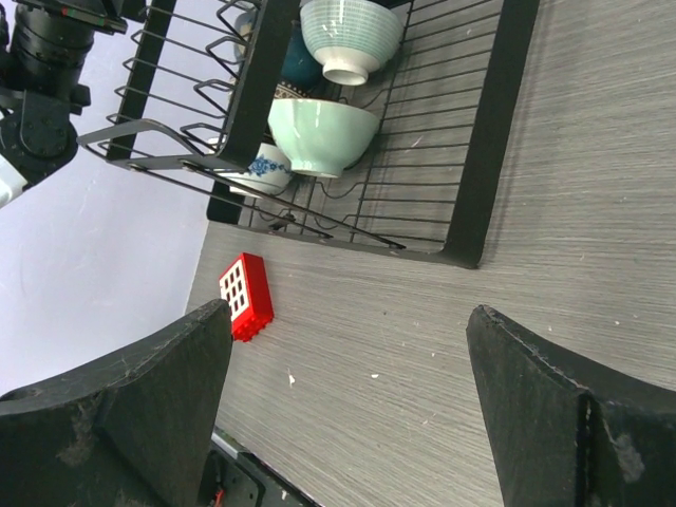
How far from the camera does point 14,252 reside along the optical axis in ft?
2.258

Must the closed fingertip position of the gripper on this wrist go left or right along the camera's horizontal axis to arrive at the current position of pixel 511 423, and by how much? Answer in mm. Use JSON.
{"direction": "right", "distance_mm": 38}

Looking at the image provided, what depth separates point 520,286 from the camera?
0.348 m

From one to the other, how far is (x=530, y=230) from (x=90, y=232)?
26.77 inches

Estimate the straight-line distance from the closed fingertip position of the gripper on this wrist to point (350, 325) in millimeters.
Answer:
330

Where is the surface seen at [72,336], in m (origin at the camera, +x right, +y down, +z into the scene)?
(-0.426, 0.133, 0.745)

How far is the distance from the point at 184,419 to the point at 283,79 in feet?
1.615

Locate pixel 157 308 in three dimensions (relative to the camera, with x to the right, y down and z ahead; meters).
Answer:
(-0.322, 0.100, 0.830)

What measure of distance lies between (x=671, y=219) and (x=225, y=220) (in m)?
0.519

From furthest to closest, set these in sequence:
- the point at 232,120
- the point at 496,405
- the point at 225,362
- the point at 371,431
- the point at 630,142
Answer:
the point at 371,431 > the point at 630,142 > the point at 232,120 > the point at 225,362 > the point at 496,405

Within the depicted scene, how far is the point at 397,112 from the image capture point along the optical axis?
49.2cm

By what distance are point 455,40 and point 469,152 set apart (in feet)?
0.595

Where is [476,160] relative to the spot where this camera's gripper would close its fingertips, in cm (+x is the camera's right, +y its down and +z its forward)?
(10.1, -9.0, 19.1)

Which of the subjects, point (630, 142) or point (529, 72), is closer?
point (630, 142)

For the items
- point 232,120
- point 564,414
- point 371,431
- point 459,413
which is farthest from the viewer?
point 371,431

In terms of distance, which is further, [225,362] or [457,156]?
[457,156]

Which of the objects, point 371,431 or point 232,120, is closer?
point 232,120

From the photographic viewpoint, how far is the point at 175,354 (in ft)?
0.345

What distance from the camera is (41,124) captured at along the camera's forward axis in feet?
1.337

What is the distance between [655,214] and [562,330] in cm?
9.8

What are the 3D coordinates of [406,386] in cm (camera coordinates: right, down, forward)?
(6.1, 11.8, 40.4)

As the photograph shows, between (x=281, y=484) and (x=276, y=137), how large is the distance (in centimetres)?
36.9

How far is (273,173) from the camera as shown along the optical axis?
543 mm

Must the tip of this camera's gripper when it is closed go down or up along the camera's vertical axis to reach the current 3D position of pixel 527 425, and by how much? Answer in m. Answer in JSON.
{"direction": "down", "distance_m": 0.017}

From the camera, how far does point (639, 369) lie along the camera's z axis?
0.903 feet

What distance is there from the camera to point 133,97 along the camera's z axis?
0.372 metres

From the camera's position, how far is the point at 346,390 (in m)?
0.456
